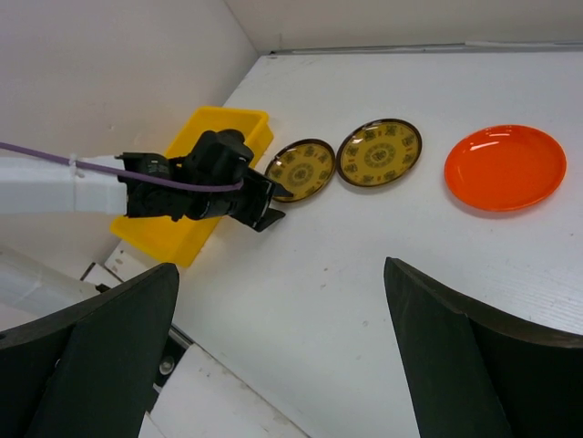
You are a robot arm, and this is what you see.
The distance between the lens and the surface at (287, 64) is 0.924 meters.
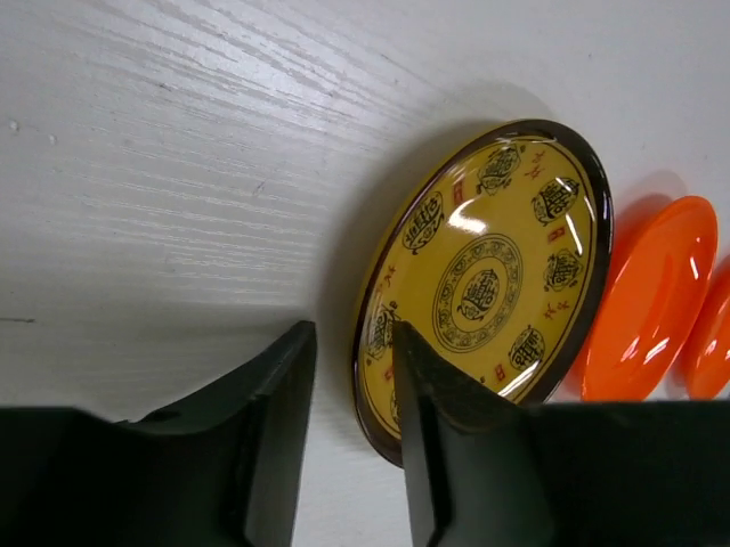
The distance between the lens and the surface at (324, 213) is 0.141 meters.
